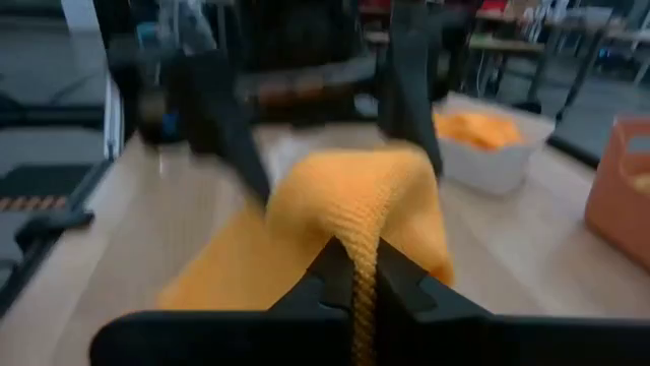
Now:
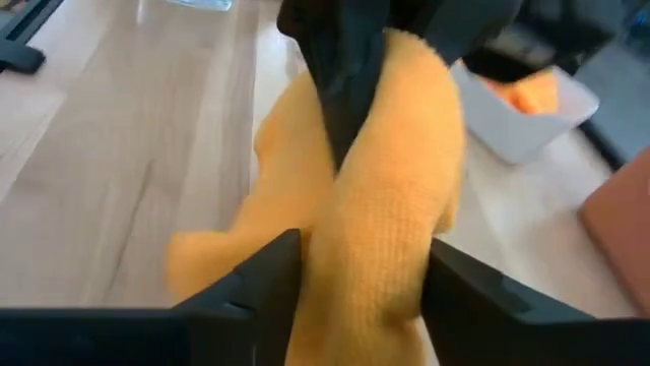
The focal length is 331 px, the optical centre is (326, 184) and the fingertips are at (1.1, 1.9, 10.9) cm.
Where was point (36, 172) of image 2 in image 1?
[90, 298]
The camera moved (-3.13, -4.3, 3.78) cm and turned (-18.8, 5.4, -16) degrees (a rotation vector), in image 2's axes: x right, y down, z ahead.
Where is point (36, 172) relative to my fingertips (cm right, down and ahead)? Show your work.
In image 1: (90, 298)
Lens distortion: small
With the camera's turn undone = (90, 298) rotated by (18.8, -5.4, 16) degrees = (38, 115)
Shift in y = 115 - 172 = -57 px
Pixels from centre = 115 - 184 = -69 px
Depth = (focal length · move down - pixels from centre · move ahead) / shift = (331 · (-4.3) - (-69) · 3.78) / (-57) = (-1423.3 - (-260.82)) / (-57) = -1162.48 / (-57) = 20.4 cm
Right of the camera ≈ -18.2 cm
Down from the camera ≈ -0.8 cm
From the fingertips = (right, down, depth) - fingertips = (-18.2, -0.8, 20.4) - (1.1, 1.9, 10.9) = (-19.3, -2.7, 9.5) cm
Between the fingers? no
